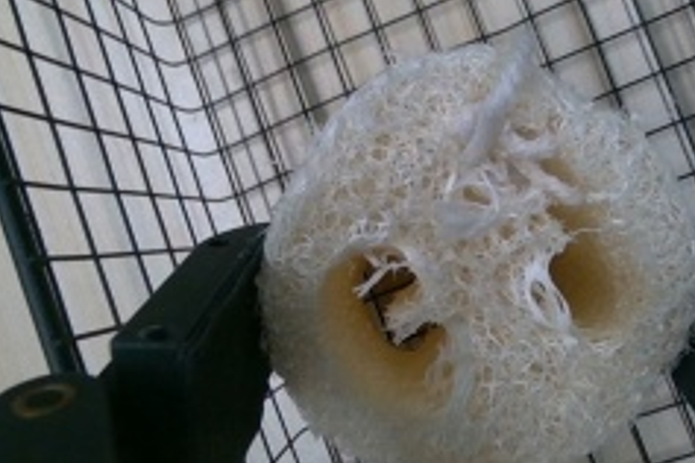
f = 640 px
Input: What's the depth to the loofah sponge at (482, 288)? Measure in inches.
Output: approx. 3.1 inches
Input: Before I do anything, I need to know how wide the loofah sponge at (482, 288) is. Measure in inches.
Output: approx. 2.1 inches
